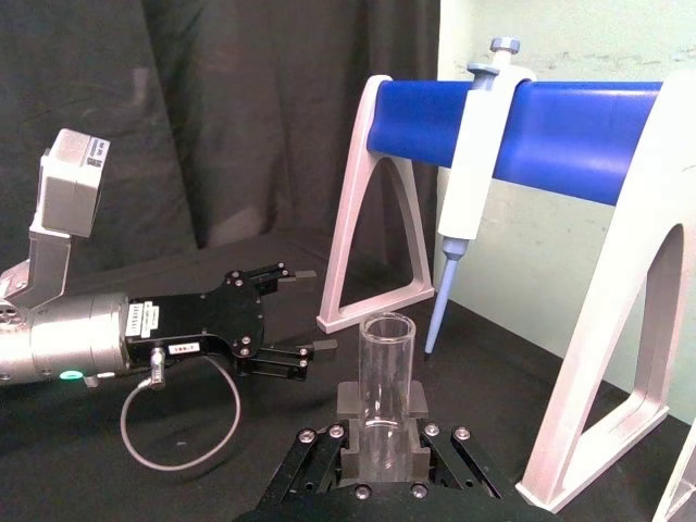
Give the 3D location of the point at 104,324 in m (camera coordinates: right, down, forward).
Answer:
(-0.164, 0.042, 0.287)

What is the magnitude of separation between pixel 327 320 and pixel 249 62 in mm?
441

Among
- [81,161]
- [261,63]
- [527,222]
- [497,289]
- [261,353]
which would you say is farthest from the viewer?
[497,289]

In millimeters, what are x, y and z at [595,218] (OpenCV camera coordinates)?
(389, -69, 667)

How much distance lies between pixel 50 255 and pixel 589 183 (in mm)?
314

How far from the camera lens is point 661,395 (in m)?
0.353

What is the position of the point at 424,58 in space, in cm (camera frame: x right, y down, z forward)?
(13.8, -36.3, 75.9)

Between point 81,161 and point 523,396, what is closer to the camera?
point 81,161

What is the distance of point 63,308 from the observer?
0.937 ft

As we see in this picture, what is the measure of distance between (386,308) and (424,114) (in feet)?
0.887

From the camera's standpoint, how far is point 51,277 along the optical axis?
0.245 m

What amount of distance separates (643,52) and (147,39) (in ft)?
2.200

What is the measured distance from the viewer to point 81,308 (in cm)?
28.8

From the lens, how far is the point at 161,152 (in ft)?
2.142

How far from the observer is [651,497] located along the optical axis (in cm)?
30.6

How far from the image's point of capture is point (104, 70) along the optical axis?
1.890ft

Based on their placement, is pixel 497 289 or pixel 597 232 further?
pixel 497 289

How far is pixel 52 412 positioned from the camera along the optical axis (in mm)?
393

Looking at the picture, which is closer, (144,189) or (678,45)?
(678,45)

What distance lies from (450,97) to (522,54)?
443mm

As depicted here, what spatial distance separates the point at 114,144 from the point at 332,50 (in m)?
0.378

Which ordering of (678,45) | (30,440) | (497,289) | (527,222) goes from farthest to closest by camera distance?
(497,289) > (527,222) > (678,45) > (30,440)

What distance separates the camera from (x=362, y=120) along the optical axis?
1.433 feet
